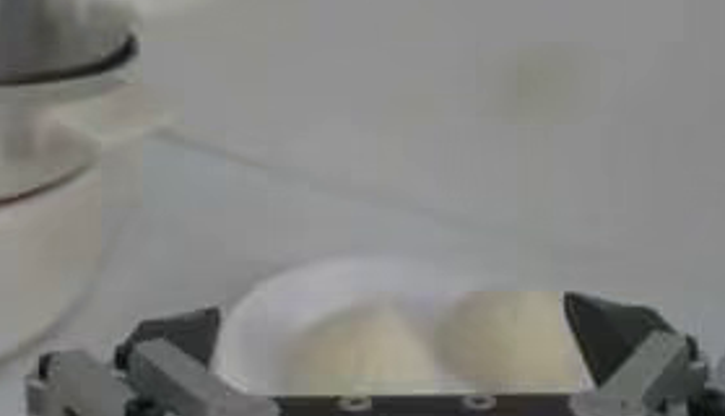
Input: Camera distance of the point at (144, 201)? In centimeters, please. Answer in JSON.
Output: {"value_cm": 63.9}
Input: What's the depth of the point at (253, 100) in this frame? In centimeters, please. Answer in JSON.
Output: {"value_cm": 74.3}
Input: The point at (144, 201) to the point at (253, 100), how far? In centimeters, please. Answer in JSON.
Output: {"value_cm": 15.3}
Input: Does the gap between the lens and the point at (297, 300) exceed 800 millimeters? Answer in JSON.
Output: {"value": false}
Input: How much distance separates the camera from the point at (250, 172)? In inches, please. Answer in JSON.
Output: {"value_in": 29.7}
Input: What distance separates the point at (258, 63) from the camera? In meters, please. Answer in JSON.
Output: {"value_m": 0.735}
